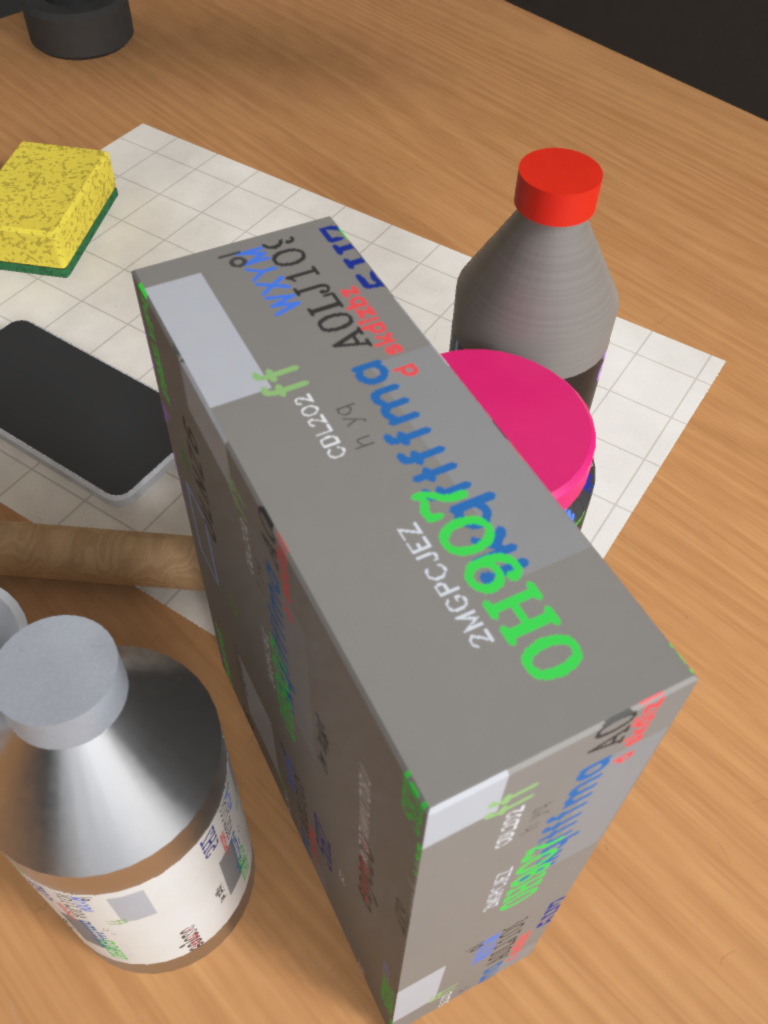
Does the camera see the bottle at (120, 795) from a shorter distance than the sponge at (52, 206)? yep
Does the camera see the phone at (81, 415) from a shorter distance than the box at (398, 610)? nope
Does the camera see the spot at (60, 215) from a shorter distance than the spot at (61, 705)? nope
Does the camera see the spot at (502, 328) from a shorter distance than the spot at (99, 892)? nope
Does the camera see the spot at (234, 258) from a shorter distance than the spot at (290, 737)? yep
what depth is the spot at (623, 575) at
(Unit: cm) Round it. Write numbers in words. forty-four centimetres
